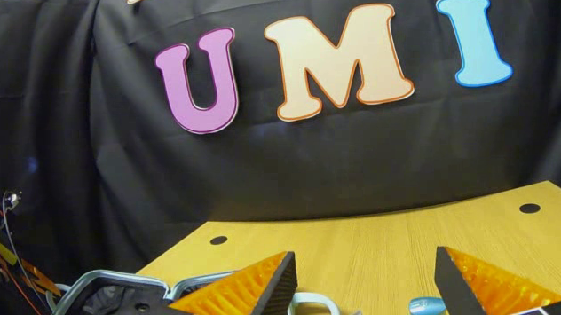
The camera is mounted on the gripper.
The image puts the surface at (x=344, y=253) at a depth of 0.627 meters.
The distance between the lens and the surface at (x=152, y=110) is 0.882 meters.
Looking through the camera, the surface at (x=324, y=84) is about 0.720 meters away.
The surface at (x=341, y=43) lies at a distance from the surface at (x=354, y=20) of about 0.085 meters.
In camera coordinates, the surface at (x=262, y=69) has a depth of 0.749 meters.
